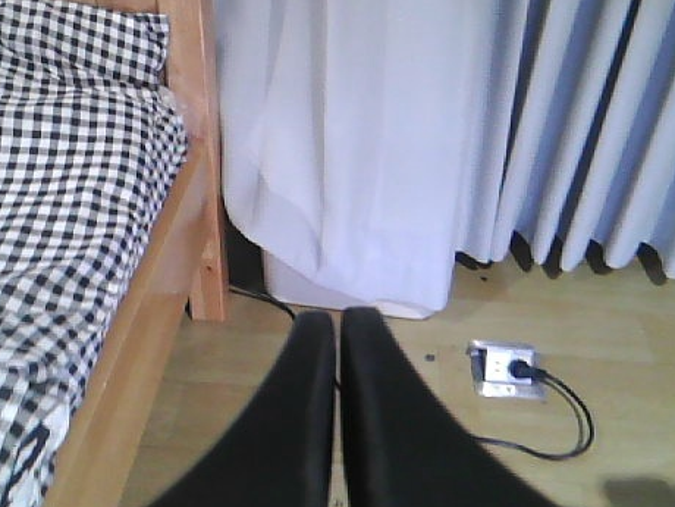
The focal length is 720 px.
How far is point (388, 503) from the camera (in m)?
0.067
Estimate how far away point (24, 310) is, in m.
0.642
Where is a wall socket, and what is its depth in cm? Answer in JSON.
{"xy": [490, 356], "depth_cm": 129.2}
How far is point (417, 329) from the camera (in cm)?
137.9
